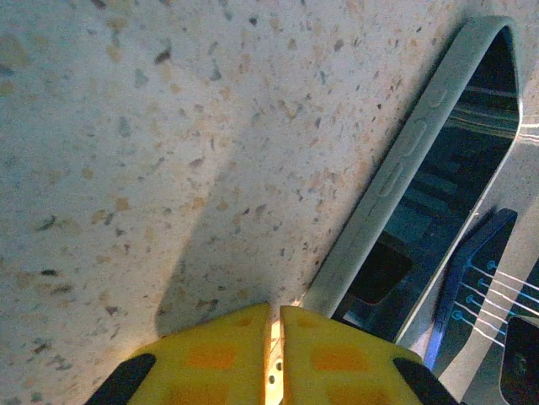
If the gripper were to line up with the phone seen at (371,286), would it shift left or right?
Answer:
right
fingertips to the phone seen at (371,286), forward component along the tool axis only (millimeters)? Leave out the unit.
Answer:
21
